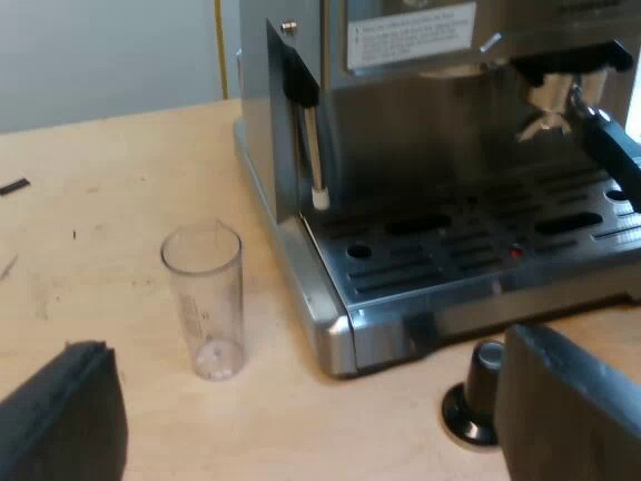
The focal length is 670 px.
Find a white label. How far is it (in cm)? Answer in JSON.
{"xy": [410, 36], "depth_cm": 34.3}
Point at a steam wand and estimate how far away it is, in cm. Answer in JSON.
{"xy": [313, 158], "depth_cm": 48.5}
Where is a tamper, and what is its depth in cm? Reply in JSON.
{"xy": [474, 396], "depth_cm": 42.5}
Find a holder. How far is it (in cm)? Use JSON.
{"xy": [585, 129], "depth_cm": 44.4}
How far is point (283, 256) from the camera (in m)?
0.527
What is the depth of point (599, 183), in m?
0.560
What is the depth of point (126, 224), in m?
0.628
